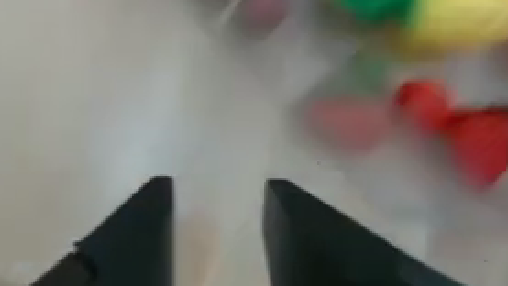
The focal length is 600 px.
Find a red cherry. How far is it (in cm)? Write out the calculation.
Pixel: (420, 96)
Opposite edges: (422, 79), (422, 129)
Size in the image = 129 − 79 = 50 px
Real size ≈ 2.2 cm
Distance from the camera = focal length × real size ÷ size in the image = 600 × 2.2 ÷ 50 = 26.4 cm
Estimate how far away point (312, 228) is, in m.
0.083
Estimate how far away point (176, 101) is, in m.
0.256
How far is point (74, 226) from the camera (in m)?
0.240
